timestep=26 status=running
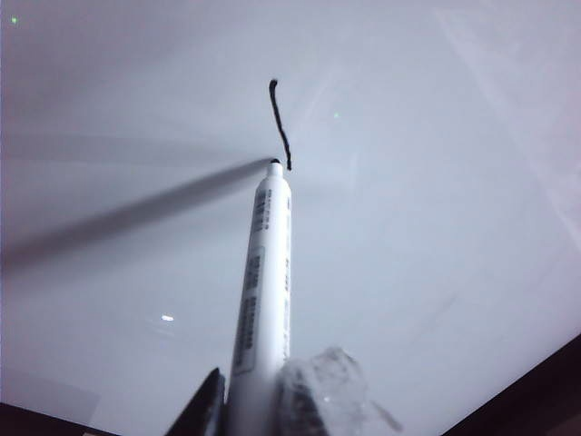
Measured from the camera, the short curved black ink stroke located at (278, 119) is 17.9 cm away.
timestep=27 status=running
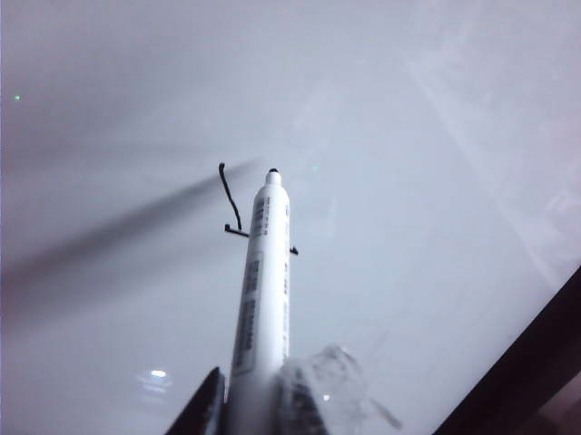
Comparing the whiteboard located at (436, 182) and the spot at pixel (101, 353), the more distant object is the spot at pixel (101, 353).
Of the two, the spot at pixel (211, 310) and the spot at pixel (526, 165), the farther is the spot at pixel (211, 310).
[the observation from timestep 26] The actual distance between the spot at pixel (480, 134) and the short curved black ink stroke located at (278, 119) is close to 8.5 cm.
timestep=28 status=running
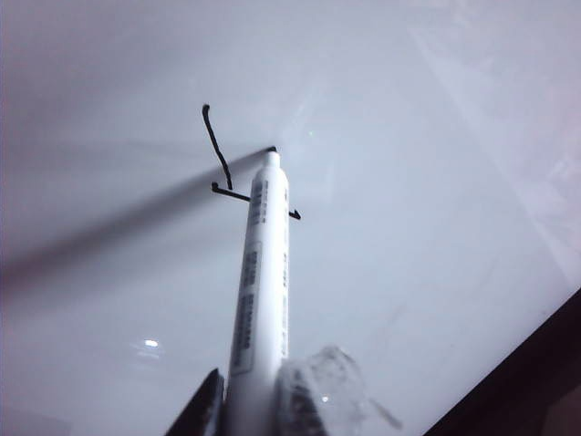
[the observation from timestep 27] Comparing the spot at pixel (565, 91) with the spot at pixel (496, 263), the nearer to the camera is the spot at pixel (565, 91).
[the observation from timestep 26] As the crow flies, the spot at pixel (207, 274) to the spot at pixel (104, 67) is 12.9 cm.
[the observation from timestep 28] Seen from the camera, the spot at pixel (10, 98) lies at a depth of 18.2 cm.
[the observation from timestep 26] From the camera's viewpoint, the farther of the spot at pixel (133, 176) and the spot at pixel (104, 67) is the spot at pixel (133, 176).
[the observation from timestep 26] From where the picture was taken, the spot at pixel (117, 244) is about 24.6 cm away.
